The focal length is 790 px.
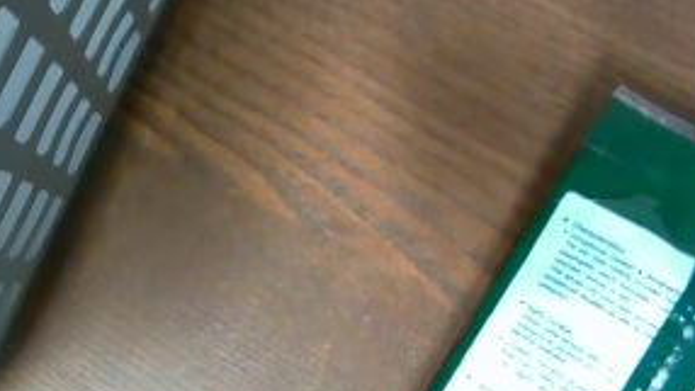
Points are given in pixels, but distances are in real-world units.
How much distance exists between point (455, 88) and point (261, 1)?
3.83 inches

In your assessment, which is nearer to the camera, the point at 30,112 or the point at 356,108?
the point at 30,112

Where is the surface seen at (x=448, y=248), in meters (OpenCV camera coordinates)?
(0.041, 0.022, 0.345)

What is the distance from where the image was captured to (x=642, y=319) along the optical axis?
0.992 ft

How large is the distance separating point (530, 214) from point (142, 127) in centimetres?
17.4

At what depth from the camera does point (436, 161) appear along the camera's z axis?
0.352m

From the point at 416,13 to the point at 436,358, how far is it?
0.498 feet

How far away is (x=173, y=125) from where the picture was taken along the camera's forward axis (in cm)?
35.2

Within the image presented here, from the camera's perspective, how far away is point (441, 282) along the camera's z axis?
0.343 m

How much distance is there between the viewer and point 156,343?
336 mm

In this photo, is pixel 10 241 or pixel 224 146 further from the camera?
pixel 224 146

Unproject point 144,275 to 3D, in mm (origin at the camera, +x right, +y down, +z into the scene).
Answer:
(-90, 35, 340)

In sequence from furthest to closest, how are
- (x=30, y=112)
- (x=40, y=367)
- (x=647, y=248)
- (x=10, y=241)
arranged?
(x=40, y=367) > (x=647, y=248) > (x=10, y=241) > (x=30, y=112)

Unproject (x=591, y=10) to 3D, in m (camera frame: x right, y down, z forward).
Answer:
(0.106, -0.082, 0.364)

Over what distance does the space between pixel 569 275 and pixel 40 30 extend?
0.207 meters

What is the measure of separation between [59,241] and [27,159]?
94 mm

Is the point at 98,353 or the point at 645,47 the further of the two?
the point at 645,47

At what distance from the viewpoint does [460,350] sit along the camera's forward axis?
30.8cm

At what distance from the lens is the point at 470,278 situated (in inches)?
13.52

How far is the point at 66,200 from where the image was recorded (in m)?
0.328

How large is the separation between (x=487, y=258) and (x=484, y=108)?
2.58 inches

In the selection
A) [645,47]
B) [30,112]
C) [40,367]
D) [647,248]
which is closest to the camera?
[30,112]

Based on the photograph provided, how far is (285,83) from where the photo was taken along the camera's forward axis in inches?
14.03
